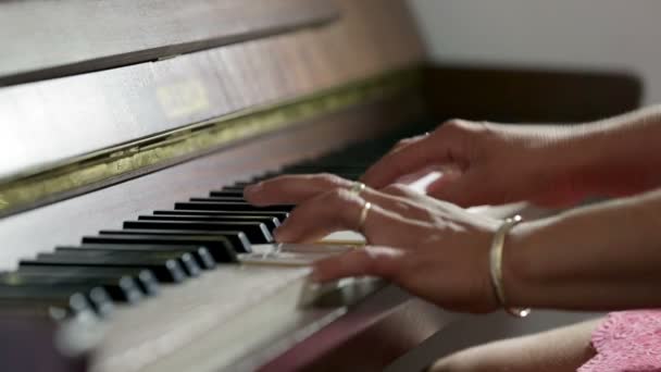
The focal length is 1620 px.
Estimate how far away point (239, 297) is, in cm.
87.0
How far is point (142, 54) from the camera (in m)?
1.134
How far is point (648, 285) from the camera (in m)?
0.932
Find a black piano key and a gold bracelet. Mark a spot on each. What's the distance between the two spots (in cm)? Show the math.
Black piano key: at (154, 267), depth ≈ 89.6 cm
Gold bracelet: at (499, 267), depth ≈ 93.0 cm
Gap across the image ≈ 19.4 cm
Depth gap = 93.0 − 89.6 = 3.4 cm
Total distance = √(gap across the image² + depth gap²) = √(19.4² + 3.4²) = 19.7 cm
